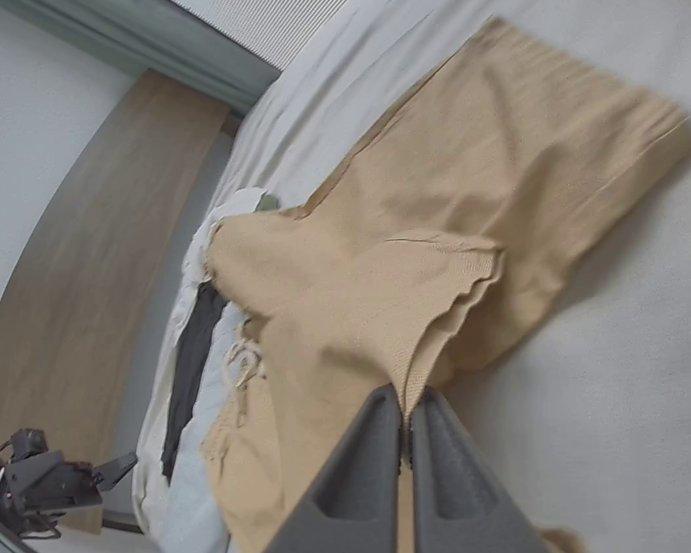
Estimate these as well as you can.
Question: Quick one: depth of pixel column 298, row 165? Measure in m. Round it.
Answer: Close to 0.52m.

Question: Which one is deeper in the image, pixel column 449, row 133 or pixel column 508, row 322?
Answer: Pixel column 449, row 133 is further away.

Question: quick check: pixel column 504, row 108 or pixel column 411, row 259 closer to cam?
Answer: That's pixel column 411, row 259.

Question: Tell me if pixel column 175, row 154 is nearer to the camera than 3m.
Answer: yep

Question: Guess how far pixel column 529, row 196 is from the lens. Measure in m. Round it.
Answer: Looks like 0.15m.

